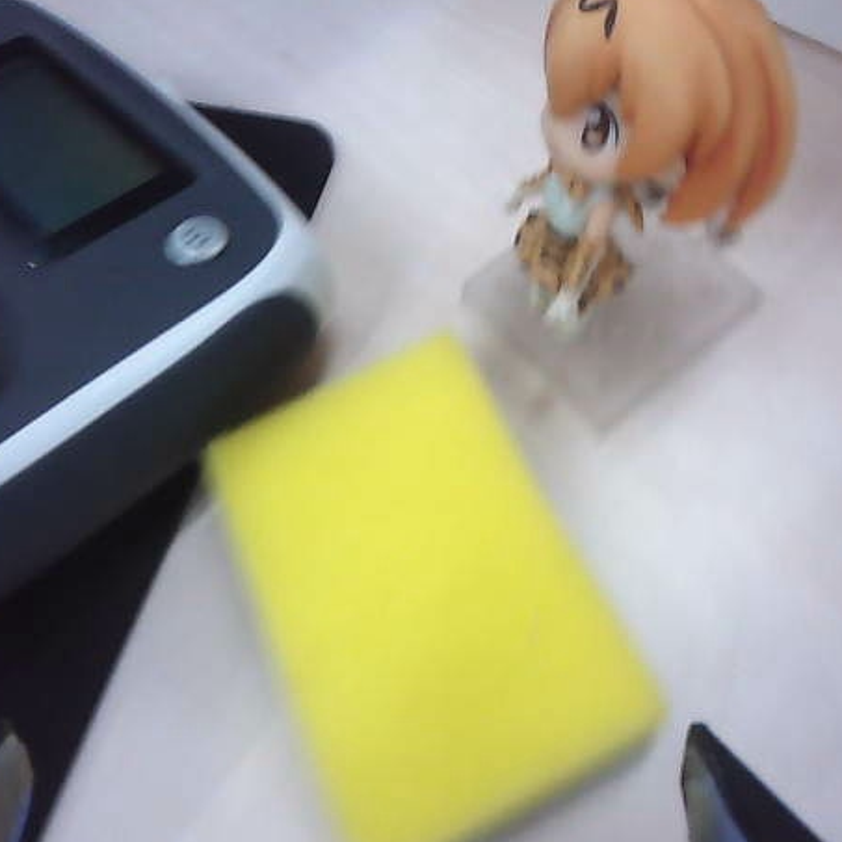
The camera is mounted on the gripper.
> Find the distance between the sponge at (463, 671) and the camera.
0.174 meters
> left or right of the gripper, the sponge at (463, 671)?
Right
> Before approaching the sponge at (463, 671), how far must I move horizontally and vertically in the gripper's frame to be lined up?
Right by 0.014 meters; down by 0.055 meters
